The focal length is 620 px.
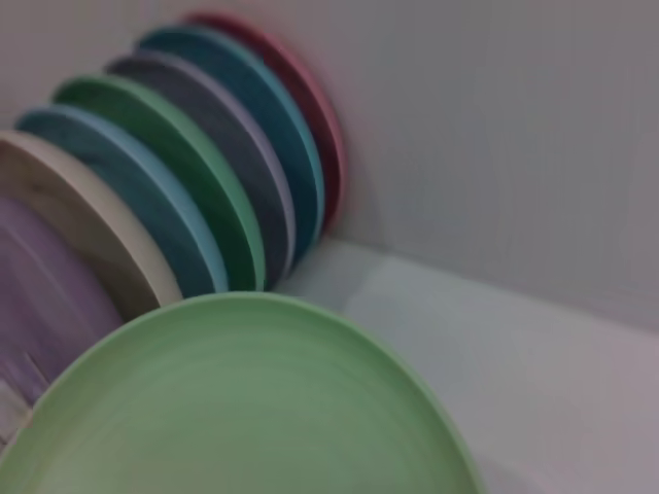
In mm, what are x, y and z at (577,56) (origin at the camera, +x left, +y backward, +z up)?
(-127, -332, 102)

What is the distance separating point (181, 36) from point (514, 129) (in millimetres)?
230

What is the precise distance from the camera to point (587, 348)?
435mm

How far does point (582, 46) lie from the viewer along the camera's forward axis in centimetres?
32.8

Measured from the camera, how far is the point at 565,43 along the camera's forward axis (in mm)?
331

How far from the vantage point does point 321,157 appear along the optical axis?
1.454 ft

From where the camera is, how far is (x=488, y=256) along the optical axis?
0.452 m

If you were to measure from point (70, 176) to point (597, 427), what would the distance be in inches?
13.34

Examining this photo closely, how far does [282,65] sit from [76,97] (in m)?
0.133

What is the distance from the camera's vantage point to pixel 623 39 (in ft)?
1.033

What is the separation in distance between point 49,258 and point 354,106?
0.227 m

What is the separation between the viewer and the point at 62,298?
0.984ft

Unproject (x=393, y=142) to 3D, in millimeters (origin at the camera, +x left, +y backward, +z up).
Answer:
(-40, -435, 74)

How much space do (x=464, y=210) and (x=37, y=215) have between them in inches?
10.59

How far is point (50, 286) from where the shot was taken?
298 mm

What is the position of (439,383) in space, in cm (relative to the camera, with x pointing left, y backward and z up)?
(-7.1, -43.2, -9.3)

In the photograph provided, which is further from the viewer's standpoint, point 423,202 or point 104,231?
point 423,202

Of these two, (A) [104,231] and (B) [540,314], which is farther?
(B) [540,314]

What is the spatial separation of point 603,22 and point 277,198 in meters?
0.207

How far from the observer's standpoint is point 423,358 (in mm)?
450
